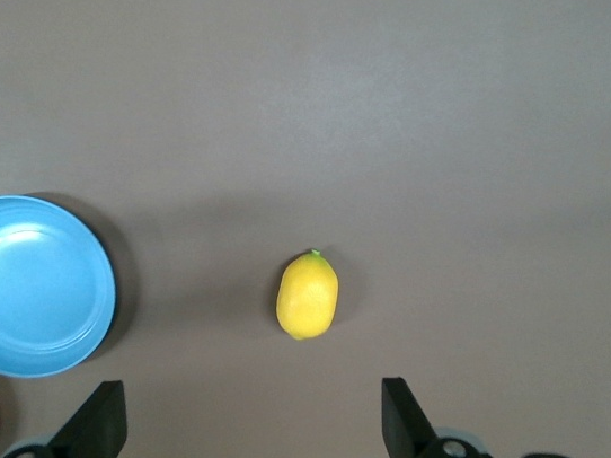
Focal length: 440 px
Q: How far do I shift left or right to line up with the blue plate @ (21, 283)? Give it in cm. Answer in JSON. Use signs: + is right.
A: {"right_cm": -27.1}
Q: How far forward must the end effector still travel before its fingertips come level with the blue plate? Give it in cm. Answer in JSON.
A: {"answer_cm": 30.7}
